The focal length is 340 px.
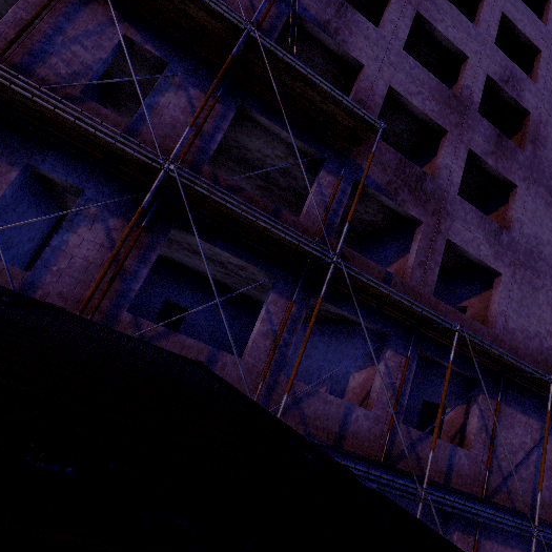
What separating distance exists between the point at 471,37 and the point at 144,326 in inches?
656

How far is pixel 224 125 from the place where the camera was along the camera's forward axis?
8.83 meters

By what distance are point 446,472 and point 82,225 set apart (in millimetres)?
11879

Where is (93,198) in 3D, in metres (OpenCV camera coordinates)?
(-4.02, -1.73, 7.53)

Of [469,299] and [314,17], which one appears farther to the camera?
[469,299]

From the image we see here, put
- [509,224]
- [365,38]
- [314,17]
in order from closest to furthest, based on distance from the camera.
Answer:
[314,17] < [365,38] < [509,224]

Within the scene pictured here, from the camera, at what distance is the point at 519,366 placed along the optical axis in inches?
396

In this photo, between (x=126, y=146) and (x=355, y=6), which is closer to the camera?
(x=126, y=146)

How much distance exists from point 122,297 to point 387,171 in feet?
28.2

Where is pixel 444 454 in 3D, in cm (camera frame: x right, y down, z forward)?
(506, 535, 1016)

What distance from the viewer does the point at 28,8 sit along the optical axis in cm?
748

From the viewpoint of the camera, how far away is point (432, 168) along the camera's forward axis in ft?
41.5

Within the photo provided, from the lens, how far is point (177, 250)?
495 inches

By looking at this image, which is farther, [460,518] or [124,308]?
[460,518]

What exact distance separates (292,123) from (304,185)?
326cm

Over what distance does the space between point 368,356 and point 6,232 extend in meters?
12.2

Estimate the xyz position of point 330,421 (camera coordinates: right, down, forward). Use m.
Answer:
(1.45, 3.79, 8.96)

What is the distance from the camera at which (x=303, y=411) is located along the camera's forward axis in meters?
8.71

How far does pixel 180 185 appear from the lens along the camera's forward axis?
6437mm

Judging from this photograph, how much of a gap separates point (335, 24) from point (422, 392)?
45.8 ft

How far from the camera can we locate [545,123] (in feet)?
47.4

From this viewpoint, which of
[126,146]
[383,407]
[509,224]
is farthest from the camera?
[509,224]

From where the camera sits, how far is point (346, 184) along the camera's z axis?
1005 centimetres
